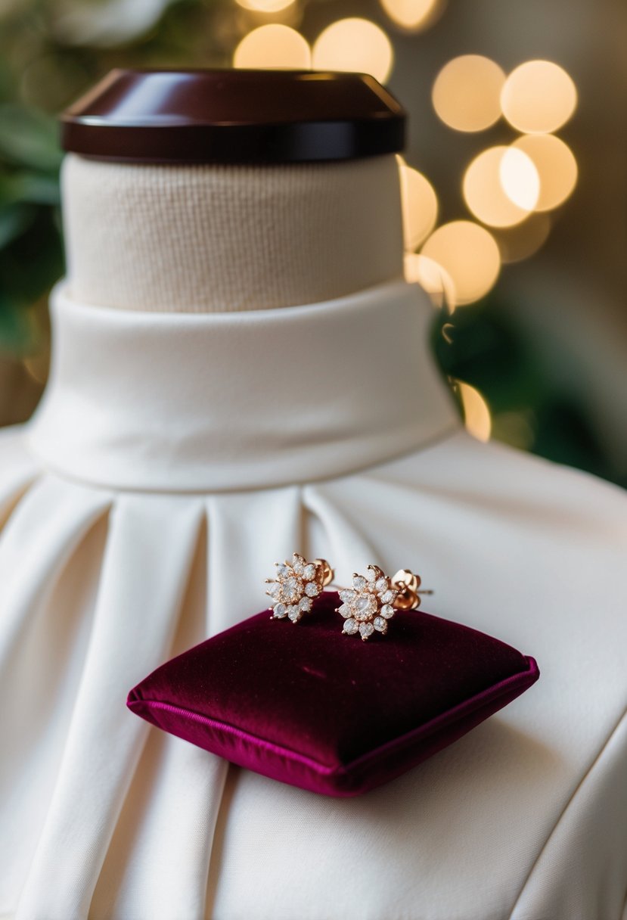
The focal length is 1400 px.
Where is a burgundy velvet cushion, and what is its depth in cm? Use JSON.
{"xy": [333, 697], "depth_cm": 33.3}
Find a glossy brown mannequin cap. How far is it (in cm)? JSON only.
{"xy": [233, 117], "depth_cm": 39.7}
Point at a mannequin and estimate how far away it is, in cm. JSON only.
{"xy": [228, 234], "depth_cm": 40.9}
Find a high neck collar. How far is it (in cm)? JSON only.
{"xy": [240, 394], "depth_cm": 42.1}
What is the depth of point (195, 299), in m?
0.418
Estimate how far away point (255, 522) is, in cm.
41.8
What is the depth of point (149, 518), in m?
0.418
